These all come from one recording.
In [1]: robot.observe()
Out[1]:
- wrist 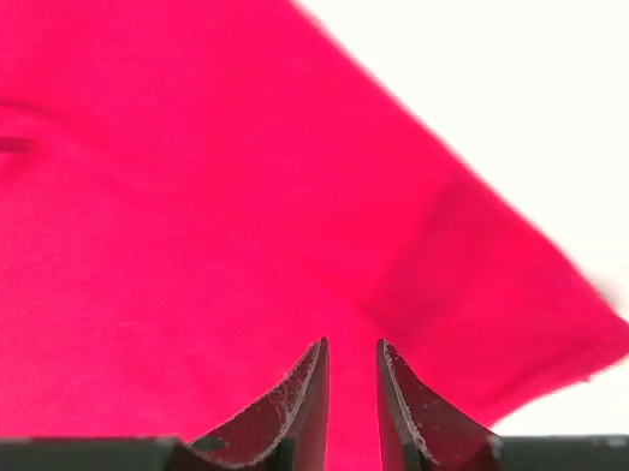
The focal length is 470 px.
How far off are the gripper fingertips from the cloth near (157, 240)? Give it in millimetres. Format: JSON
{"answer_mm": 91}
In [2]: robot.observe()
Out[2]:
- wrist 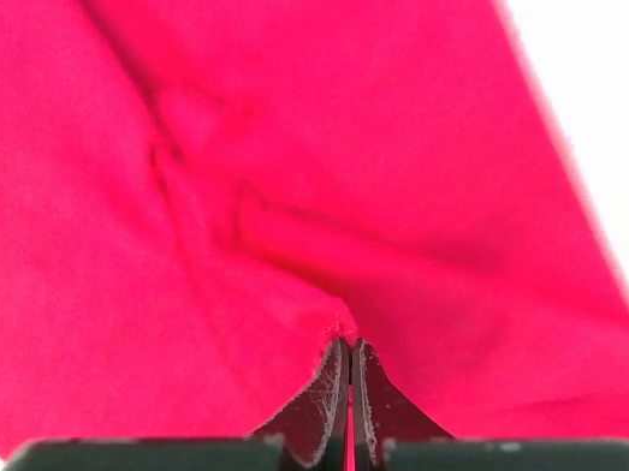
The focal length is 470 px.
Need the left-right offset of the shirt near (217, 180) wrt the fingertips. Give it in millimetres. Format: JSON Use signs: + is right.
{"right_mm": -48}
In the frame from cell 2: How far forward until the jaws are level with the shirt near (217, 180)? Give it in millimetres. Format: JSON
{"answer_mm": 59}
